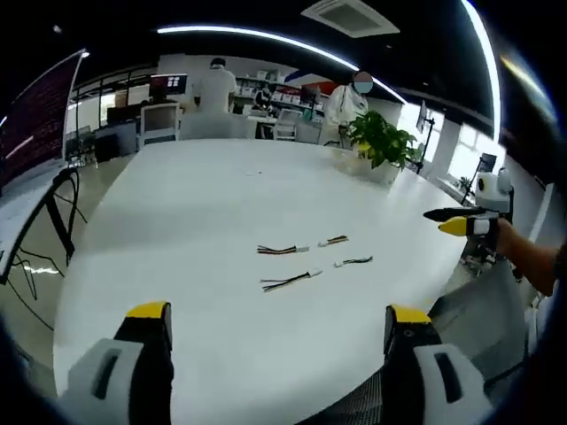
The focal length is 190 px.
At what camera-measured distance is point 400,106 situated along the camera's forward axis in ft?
13.36

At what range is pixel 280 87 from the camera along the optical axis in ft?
15.15

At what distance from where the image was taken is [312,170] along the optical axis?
728 millimetres

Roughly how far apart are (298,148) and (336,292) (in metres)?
0.97

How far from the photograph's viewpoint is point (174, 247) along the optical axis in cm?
27.4

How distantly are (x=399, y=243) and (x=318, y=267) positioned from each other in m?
0.25

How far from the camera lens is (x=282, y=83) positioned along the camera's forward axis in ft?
15.01

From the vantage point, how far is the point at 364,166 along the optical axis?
2.594 feet

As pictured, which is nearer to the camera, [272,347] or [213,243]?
[272,347]

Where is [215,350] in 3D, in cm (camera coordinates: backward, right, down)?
(-16.1, -7.3, 14.5)

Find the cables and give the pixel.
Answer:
[285, 251]

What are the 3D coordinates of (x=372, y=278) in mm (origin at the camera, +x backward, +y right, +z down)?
(-292, 160, 104)

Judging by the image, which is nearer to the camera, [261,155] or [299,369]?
[299,369]

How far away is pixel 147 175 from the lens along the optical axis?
0.48 metres

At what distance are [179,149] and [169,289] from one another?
776mm

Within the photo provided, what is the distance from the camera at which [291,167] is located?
707 mm

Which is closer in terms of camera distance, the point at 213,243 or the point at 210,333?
the point at 210,333

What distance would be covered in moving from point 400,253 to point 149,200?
1.994ft
